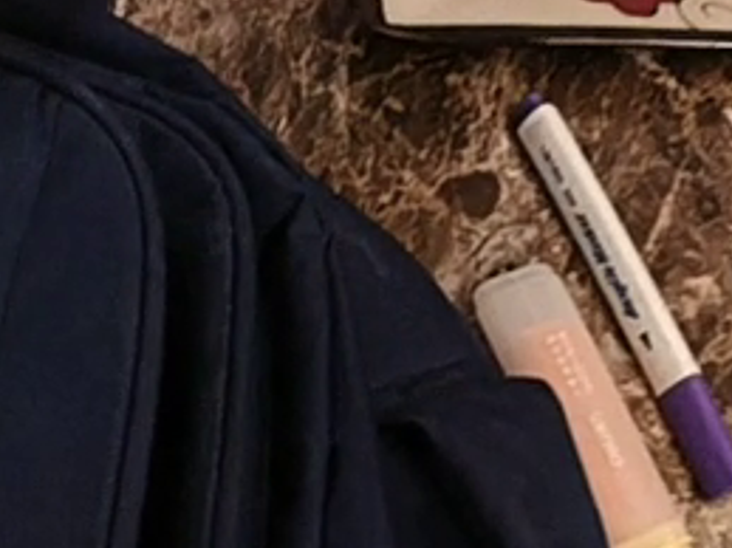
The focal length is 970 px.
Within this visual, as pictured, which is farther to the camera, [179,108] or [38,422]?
[179,108]

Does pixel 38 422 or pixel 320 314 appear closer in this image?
pixel 38 422

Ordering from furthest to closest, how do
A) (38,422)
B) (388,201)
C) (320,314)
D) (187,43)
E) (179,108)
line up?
(187,43)
(388,201)
(179,108)
(320,314)
(38,422)

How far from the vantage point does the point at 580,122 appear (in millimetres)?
276

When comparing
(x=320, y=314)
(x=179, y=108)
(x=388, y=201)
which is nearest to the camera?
(x=320, y=314)

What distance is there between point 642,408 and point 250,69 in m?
0.15

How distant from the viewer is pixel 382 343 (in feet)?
0.67

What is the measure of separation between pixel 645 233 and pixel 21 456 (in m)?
0.17

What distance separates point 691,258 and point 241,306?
0.13 meters

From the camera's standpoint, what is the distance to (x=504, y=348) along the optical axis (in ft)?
0.76

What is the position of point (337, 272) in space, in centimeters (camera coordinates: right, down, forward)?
(-0.6, 0.0, 20.6)

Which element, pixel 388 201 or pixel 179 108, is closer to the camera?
pixel 179 108

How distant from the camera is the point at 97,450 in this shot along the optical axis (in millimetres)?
167

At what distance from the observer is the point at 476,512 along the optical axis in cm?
17.2

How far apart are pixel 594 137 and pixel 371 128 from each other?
6.5 centimetres

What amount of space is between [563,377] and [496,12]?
11.5 centimetres

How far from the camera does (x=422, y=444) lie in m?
0.18

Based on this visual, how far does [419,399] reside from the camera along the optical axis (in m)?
0.19

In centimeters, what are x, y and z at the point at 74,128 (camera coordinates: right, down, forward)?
(-6.0, -3.0, 19.4)

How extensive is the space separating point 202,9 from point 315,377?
15.7cm

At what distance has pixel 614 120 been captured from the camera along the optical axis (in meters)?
0.28

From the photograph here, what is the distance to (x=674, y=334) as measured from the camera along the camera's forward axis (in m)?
0.23

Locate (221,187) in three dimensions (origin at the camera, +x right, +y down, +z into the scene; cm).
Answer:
(-3.1, -1.8, 20.6)
